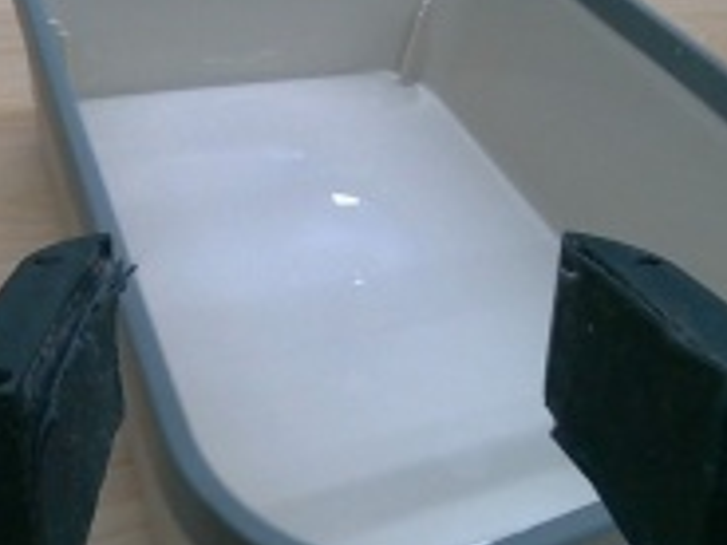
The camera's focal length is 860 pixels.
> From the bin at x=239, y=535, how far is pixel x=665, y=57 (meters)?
About 0.218 meters apart.
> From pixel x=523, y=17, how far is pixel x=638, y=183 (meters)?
About 0.083 meters apart.
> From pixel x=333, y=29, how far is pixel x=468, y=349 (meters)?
About 0.161 meters apart.
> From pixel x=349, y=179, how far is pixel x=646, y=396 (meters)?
About 0.256 meters apart.
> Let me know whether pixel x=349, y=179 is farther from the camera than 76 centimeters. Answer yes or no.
No.
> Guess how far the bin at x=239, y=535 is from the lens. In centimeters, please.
Estimated at 12.9 centimeters.
